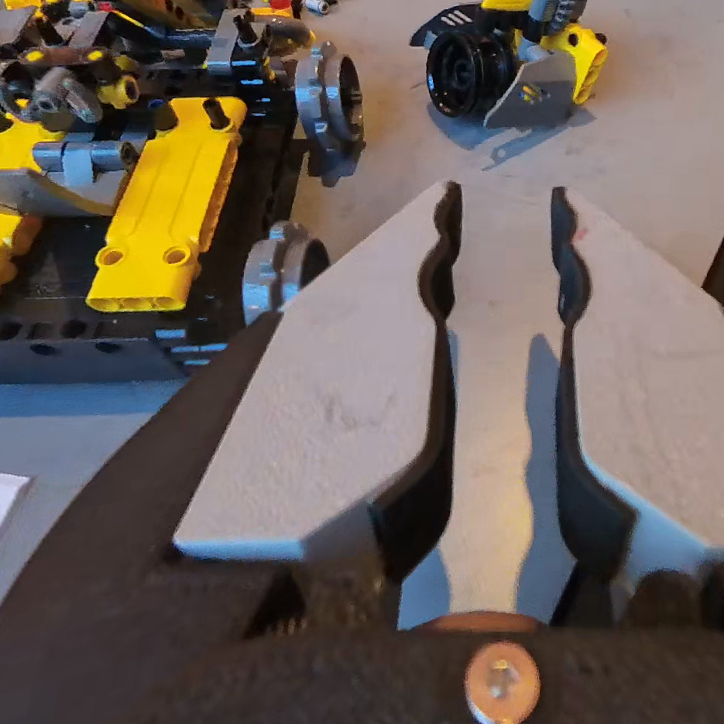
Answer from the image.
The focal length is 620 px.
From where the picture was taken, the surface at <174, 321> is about 175 mm away.
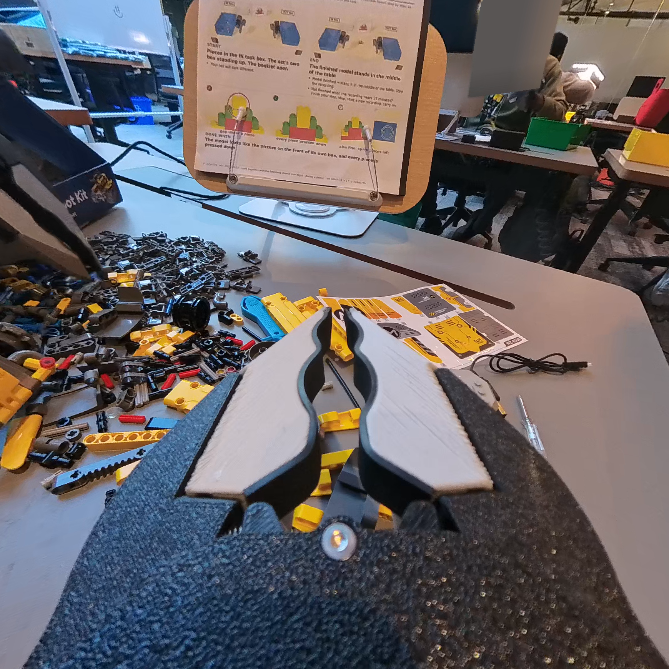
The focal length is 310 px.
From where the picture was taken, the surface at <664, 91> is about 2597 mm away.
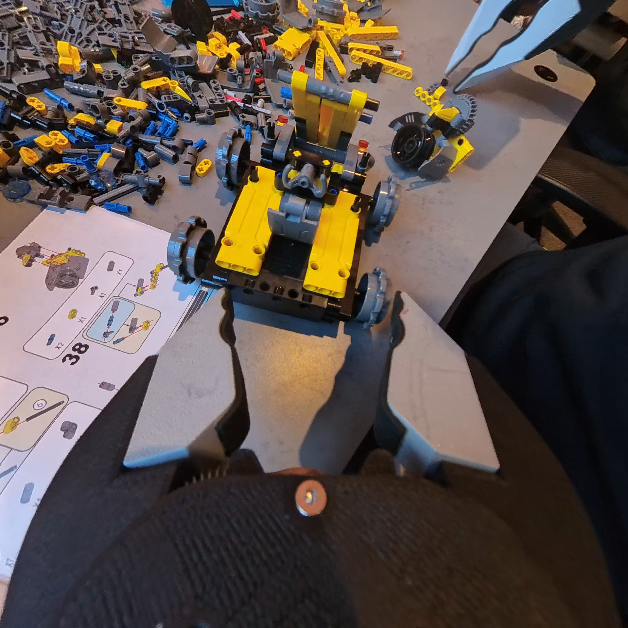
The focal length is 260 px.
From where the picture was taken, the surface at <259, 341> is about 166 mm away.
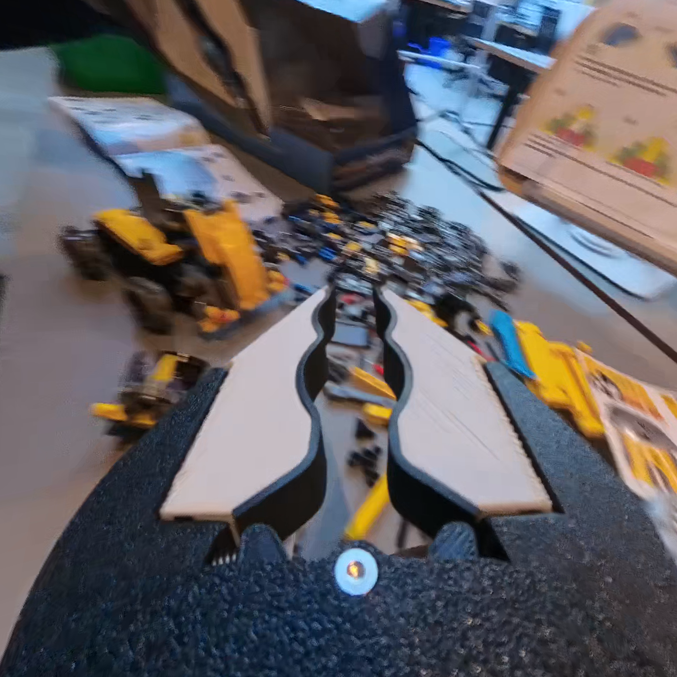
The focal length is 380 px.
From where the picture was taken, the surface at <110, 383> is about 255 mm away.
